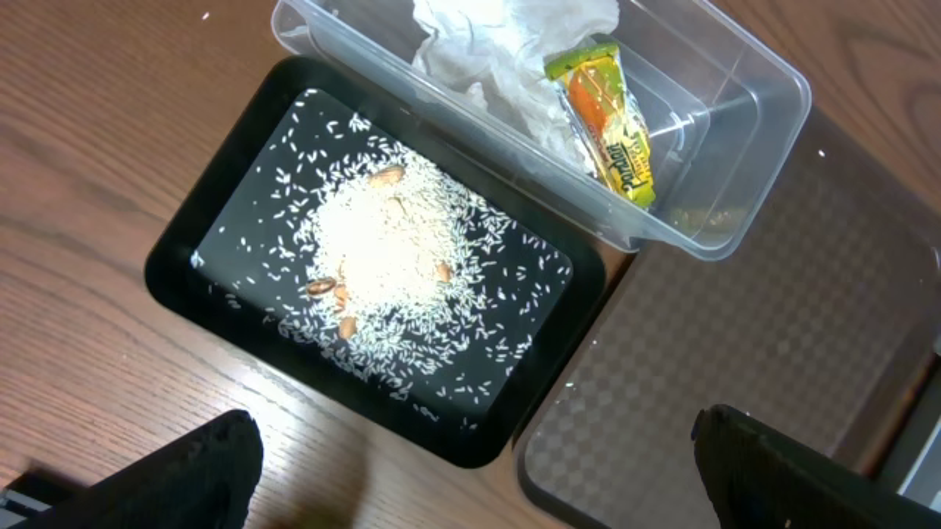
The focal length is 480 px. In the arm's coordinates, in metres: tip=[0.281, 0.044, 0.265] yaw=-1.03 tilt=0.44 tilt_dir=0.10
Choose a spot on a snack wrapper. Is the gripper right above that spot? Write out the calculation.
Snack wrapper: at (585, 74)
Where the gripper would land: (400, 289)
Error right in the image ≈ 0.124 m
Error up in the image ≈ 0.153 m
Image right, in the arm's axes = (cos(yaw), sin(yaw)) = (cos(-1.03), sin(-1.03)) = (0.515, -0.857)
Image up, in the arm's axes = (-sin(yaw), cos(yaw)) = (0.857, 0.515)
Move = error right × image right + error up × image up = 0.124 × (0.515, -0.857) + 0.153 × (0.857, 0.515) = (0.195, -0.027) m
Goal = tip + move = (0.281, 0.044) + (0.195, -0.027) = (0.476, 0.017) m
Length of the move = √(0.195² + (-0.027)²) = 0.197 m
Lined up (within 0.02 m)? 0.197 ≥ 0.02, so no
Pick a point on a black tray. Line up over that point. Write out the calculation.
Black tray: at (468, 441)
Where the gripper would land: (400, 289)
Error right in the image ≈ 0.052 m
Error up in the image ≈ -0.120 m
Image right, in the arm's axes = (cos(yaw), sin(yaw)) = (cos(-1.03), sin(-1.03)) = (0.515, -0.857)
Image up, in the arm's axes = (-sin(yaw), cos(yaw)) = (0.857, 0.515)
Move = error right × image right + error up × image up = 0.052 × (0.515, -0.857) + (-0.120) × (0.857, 0.515) = (-0.076, -0.106) m
Goal = tip + move = (0.281, 0.044) + (-0.076, -0.106) = (0.205, -0.062) m
Length of the move = √((-0.076)² + (-0.106)²) = 0.130 m
Already lined up (within 0.02 m)? 0.130 ≥ 0.02, so no
